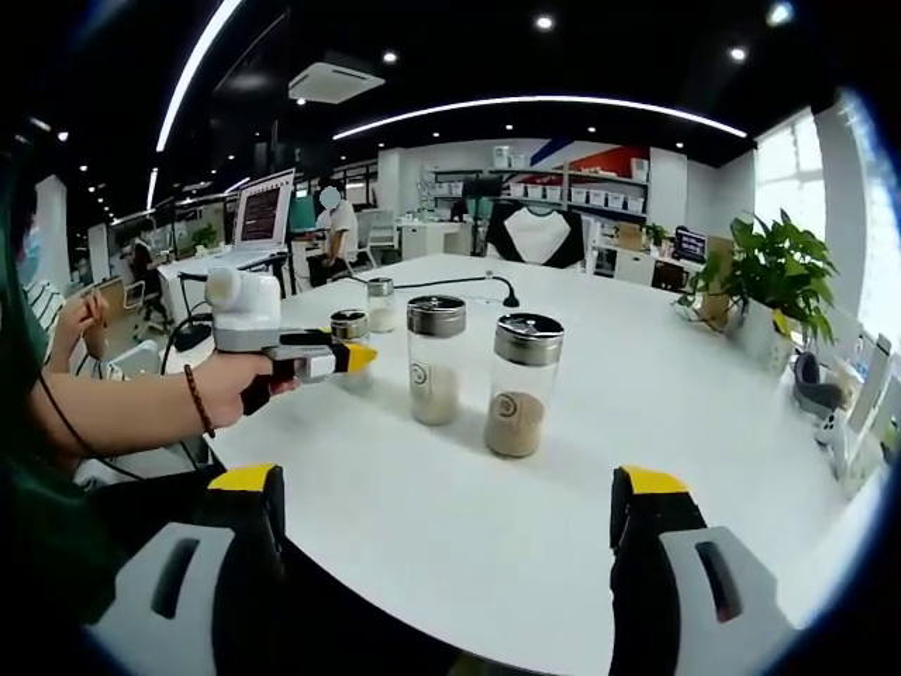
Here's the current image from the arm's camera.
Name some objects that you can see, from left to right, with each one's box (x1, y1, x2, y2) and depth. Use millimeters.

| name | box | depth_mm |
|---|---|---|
| green potted plant | [191, 225, 217, 249] | 2117 |
| laptop | [213, 169, 296, 268] | 739 |
| glass jar with metal lid | [331, 308, 372, 390] | 320 |
| glass jar with metal lid | [367, 277, 398, 334] | 490 |
| glass jar with metal lid | [407, 296, 466, 425] | 251 |
| glass jar with metal lid | [484, 313, 565, 458] | 205 |
| white storage bin | [493, 146, 510, 169] | 4630 |
| white storage bin | [626, 196, 645, 213] | 3699 |
| white storage bin | [631, 158, 649, 182] | 3468 |
| green potted plant | [642, 223, 669, 248] | 2359 |

